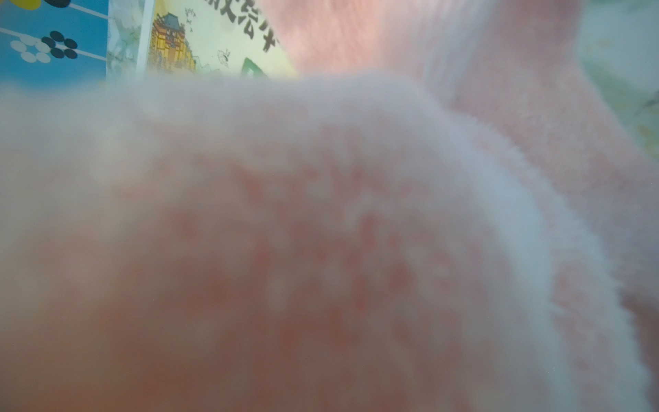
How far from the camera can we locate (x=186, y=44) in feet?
0.556

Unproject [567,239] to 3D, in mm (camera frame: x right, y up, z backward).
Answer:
(70, -11, -70)

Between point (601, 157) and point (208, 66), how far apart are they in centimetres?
20.2

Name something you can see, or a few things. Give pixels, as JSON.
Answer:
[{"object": "cloth", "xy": [321, 214]}]

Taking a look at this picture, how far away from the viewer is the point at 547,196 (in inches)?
2.83

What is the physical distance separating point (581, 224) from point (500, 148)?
0.102 feet

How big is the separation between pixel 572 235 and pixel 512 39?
59 millimetres

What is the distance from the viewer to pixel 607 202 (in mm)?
66

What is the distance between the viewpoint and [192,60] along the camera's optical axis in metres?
0.166

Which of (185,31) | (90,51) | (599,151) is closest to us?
(599,151)

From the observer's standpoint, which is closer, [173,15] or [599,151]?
[599,151]

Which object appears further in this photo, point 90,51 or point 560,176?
point 90,51

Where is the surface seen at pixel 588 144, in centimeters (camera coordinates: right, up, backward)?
(7.3, 1.6, -6.7)

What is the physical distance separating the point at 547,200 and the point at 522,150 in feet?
0.054

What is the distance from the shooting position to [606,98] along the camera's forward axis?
63 millimetres

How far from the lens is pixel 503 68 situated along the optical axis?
0.072 m

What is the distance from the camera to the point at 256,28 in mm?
128

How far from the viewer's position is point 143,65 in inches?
8.44
